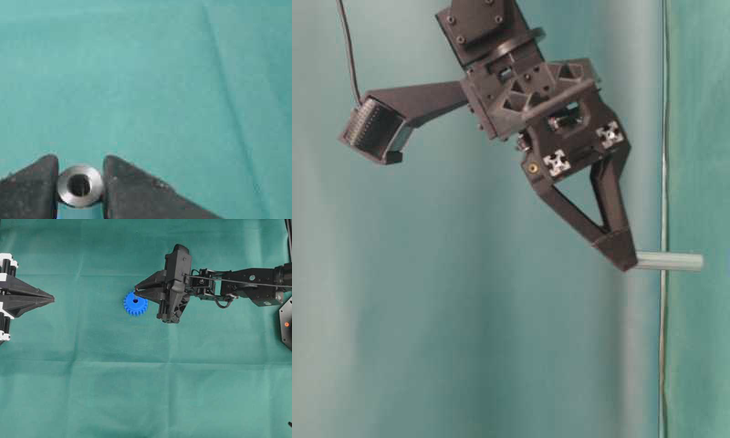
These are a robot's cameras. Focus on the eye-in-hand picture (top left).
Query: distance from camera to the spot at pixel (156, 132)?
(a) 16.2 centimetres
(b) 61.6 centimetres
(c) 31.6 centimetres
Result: c
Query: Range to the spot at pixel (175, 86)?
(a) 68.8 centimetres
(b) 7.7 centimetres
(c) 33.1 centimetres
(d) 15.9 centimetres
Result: c
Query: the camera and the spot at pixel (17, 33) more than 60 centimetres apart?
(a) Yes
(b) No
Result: b
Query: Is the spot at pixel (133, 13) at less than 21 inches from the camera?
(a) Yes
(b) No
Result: a
